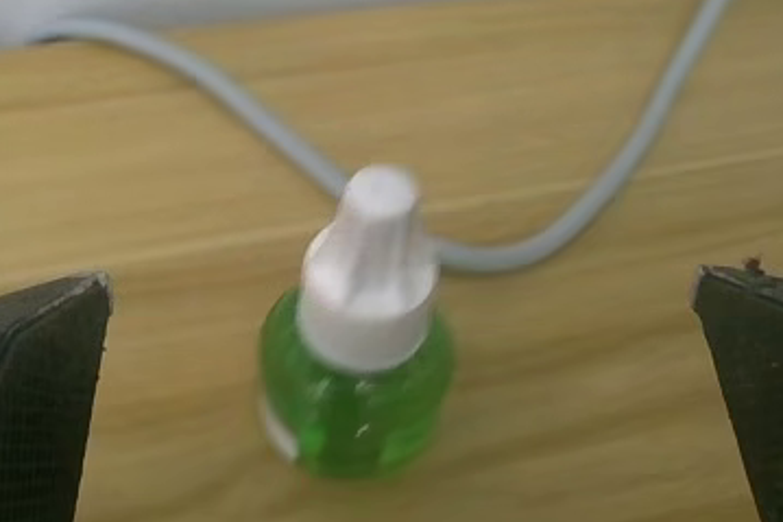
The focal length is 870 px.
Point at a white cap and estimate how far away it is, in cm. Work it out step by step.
Position in the image: (371, 263)
Edge pixels: (306, 259), (438, 278)
Size in pixels = sqrt((438 - 306)^2 + (278 - 259)^2) = 133 px
Actual size: about 2.2 cm
Depth = focal length * actual size / size in pixels = 870 * 2.2 / 133 = 14.4 cm
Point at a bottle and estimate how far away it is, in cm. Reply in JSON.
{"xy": [352, 343], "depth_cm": 14.4}
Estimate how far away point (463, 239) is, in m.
0.24
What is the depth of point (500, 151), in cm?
26.3
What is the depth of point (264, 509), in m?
0.16
